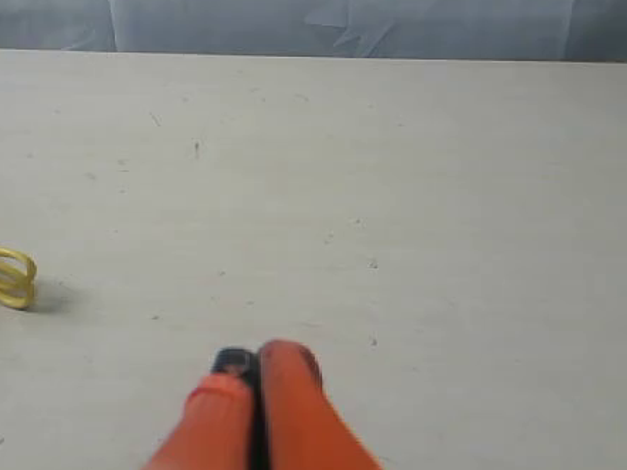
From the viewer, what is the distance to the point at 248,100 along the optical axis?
59.3 cm

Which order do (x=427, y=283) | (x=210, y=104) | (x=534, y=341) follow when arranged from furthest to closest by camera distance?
(x=210, y=104), (x=427, y=283), (x=534, y=341)

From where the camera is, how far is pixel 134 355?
1.151 ft

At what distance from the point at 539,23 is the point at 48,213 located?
53.1 cm

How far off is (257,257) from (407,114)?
0.748 ft

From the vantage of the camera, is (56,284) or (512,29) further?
(512,29)

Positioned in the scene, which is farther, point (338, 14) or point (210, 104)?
point (338, 14)

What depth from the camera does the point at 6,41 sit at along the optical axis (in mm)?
741

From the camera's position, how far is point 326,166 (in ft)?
1.67

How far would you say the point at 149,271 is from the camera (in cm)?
40.3

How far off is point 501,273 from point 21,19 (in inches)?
22.80

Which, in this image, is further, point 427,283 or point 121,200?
point 121,200

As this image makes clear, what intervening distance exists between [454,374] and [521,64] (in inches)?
16.30

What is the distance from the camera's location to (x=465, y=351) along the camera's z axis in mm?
368

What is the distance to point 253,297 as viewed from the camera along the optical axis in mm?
391

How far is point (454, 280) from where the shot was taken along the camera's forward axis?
413mm

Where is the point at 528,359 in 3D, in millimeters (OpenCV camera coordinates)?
(108, 63, 366)

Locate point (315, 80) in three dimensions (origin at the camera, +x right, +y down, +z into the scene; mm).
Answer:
(2, -140, 630)

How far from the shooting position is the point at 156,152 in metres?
0.51

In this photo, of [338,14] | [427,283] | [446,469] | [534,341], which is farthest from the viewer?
[338,14]

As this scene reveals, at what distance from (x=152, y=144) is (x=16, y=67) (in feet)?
0.66

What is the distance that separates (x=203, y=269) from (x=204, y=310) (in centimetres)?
3.6

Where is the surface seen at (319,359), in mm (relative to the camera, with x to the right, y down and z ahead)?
(3, 63, 356)
